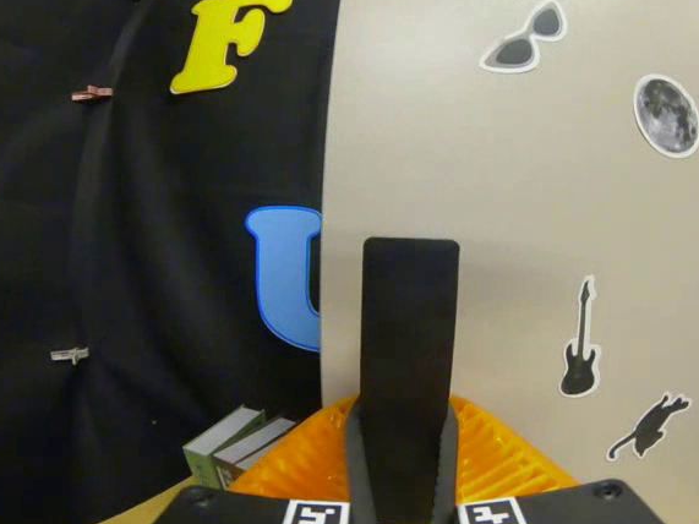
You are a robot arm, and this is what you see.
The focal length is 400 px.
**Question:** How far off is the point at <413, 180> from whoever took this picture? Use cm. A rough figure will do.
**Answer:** 15

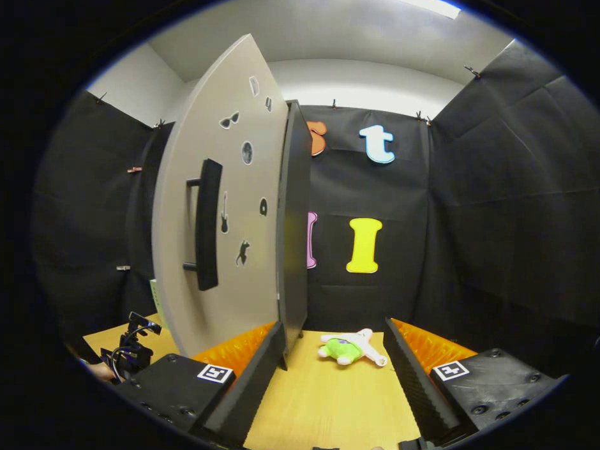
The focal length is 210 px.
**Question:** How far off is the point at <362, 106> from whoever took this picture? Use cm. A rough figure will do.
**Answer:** 97

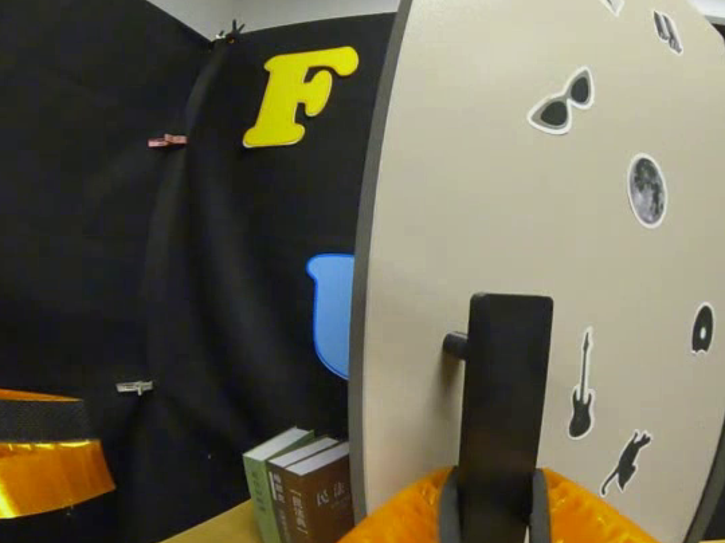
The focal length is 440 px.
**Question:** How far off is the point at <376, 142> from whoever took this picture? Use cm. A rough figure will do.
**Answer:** 15

